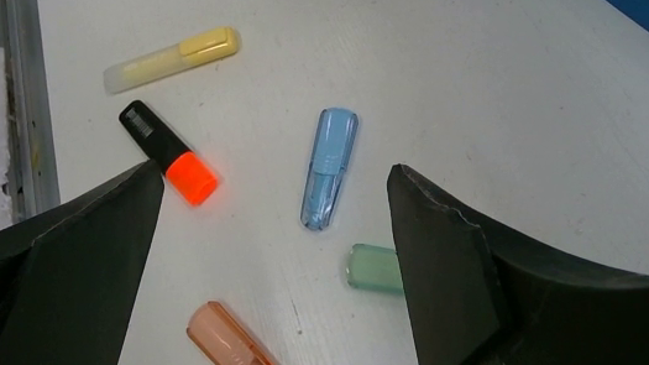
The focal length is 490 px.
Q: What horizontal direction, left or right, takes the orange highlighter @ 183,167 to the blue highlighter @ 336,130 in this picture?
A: right
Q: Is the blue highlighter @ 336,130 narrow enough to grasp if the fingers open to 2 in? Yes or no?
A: yes
